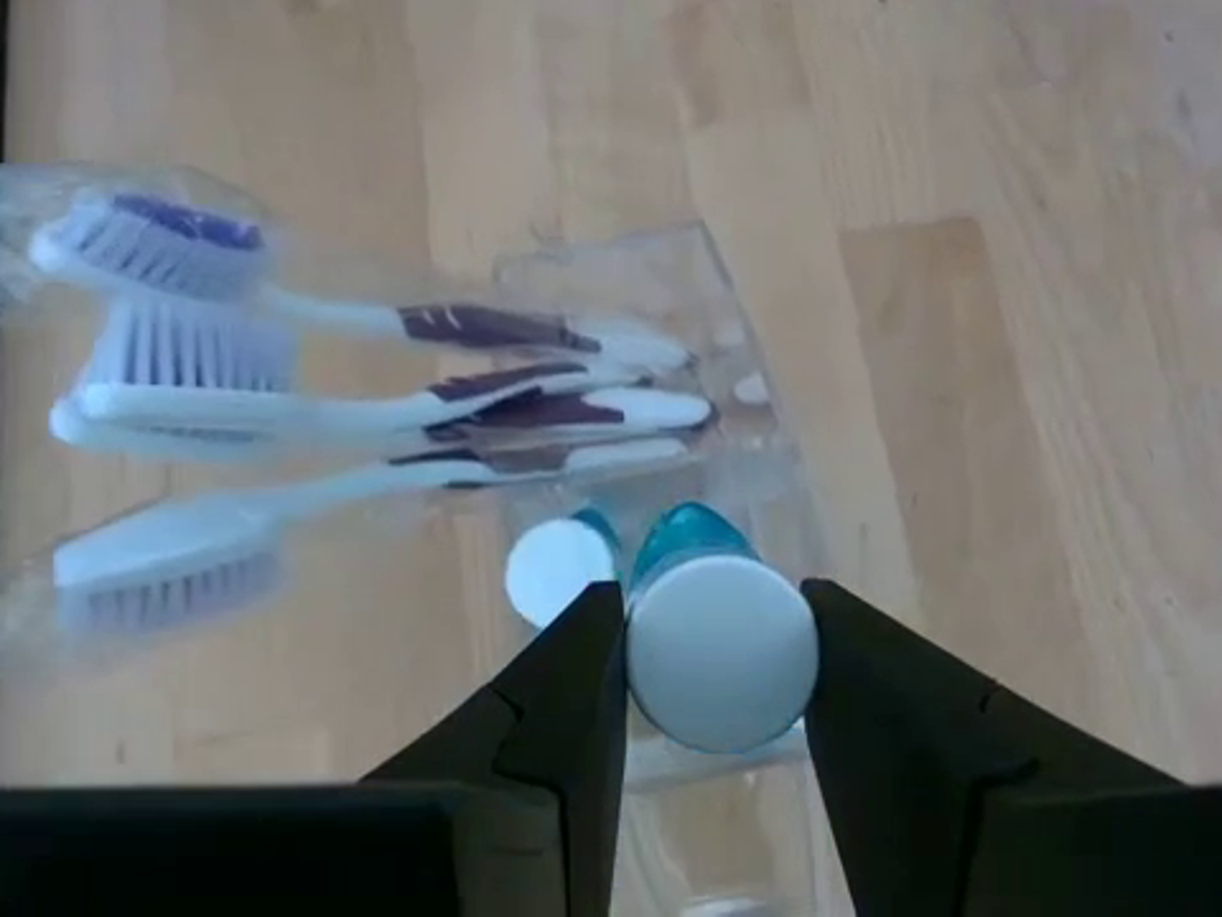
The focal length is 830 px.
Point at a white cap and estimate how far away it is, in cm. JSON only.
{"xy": [721, 661], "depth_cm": 8.8}
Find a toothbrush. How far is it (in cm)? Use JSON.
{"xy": [141, 245], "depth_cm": 10.2}
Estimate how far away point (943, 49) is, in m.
0.283
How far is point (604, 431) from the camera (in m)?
0.197
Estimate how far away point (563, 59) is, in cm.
29.0
